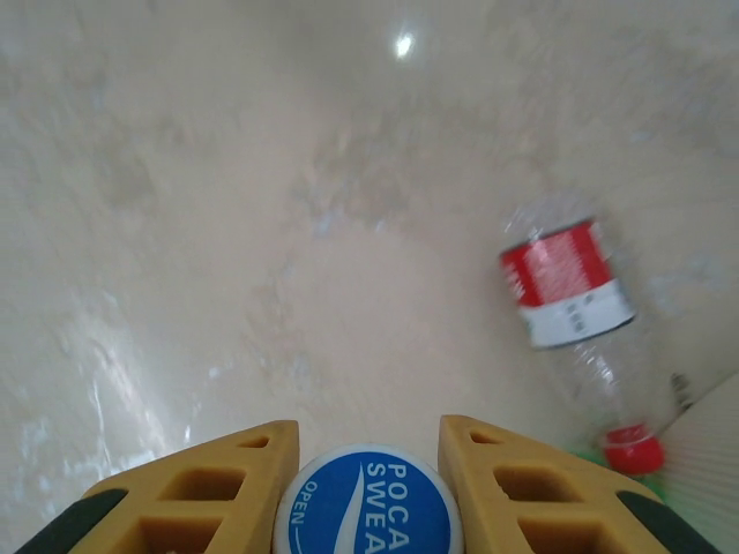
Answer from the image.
Estimate the real-world distance between point (243, 151) and point (374, 69).
=> 129 mm
What's the camera depth reading for point (704, 242)?
=> 335 mm
Is point (22, 125) nearer the camera than point (676, 347) is?
=> no
What's the 3D distance point (22, 125) to point (704, 242)?
=> 547 mm
Does the camera see point (307, 536) from a shorter distance than point (374, 69)?
=> yes
Determine the distance from point (307, 536) to point (162, 335).
=> 298 mm
